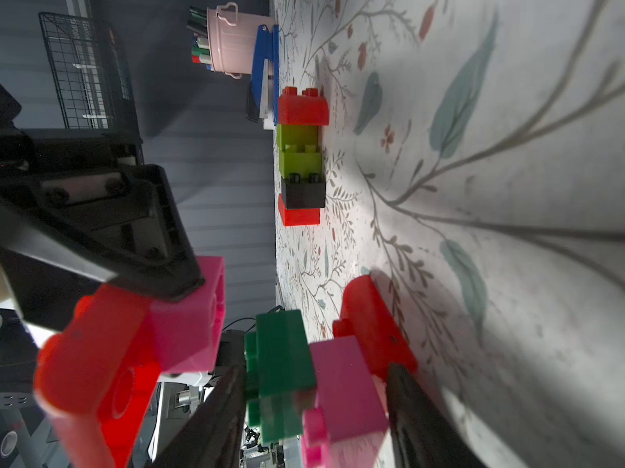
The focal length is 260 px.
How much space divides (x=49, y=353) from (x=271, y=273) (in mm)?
735

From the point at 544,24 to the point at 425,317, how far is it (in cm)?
7.5

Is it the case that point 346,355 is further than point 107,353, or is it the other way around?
point 346,355

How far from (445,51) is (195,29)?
52.0 centimetres

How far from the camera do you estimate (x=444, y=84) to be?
7.2 cm

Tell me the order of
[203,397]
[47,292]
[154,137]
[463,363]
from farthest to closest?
[203,397], [154,137], [47,292], [463,363]

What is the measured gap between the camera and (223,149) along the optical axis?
650 millimetres

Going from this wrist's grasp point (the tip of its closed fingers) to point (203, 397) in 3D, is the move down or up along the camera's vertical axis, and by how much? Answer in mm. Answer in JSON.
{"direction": "down", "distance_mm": 387}

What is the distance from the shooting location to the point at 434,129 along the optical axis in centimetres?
7.8

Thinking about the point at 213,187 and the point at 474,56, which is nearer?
the point at 474,56

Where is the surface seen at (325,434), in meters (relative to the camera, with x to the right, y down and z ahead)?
(0.004, 0.058, 0.082)

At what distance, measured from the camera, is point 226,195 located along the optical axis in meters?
0.690

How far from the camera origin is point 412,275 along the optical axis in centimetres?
9.3

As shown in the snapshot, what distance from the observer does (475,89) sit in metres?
0.062

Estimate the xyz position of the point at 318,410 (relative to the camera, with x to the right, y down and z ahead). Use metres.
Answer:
(0.002, 0.053, 0.086)

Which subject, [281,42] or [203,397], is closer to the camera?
[281,42]

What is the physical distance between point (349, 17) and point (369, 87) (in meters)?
0.047

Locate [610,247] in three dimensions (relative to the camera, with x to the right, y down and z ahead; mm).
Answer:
(47, 2, 40)

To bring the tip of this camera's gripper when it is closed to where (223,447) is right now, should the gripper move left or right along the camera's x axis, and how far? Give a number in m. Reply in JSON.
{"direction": "left", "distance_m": 0.028}

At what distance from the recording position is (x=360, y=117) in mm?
130

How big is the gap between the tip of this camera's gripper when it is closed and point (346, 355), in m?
0.012

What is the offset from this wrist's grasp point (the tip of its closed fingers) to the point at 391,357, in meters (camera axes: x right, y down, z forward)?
(0.026, -0.007, 0.001)

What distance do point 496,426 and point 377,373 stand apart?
0.128ft

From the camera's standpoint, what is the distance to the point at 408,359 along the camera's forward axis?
0.095m

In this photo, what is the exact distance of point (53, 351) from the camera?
73 mm

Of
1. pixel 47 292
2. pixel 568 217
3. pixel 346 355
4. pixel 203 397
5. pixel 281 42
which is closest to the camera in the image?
pixel 568 217

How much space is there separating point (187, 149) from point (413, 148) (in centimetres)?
66.5
